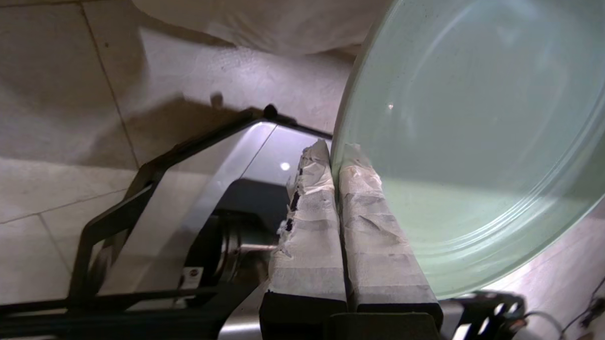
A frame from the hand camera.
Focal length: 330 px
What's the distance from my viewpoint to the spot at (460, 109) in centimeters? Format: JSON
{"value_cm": 16.3}
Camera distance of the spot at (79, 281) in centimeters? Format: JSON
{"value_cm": 45.0}
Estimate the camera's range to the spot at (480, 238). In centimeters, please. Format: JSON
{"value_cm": 19.6}
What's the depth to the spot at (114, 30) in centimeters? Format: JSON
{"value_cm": 54.7}
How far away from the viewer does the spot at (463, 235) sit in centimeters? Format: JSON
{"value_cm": 19.4}
